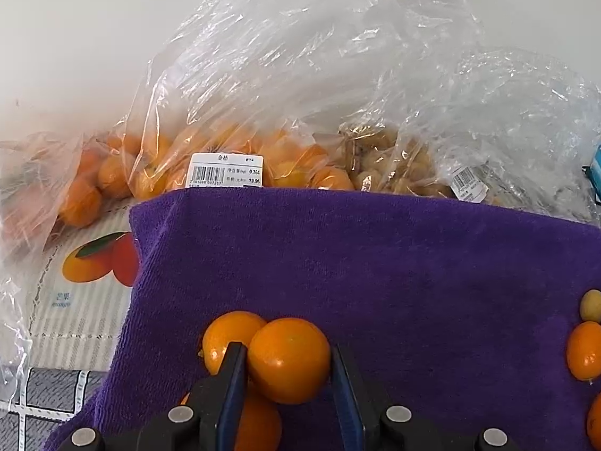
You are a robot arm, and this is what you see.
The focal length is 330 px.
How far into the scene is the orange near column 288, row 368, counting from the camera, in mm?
99 mm.
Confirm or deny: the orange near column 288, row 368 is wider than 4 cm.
No.
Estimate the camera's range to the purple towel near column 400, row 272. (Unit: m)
0.189 m.
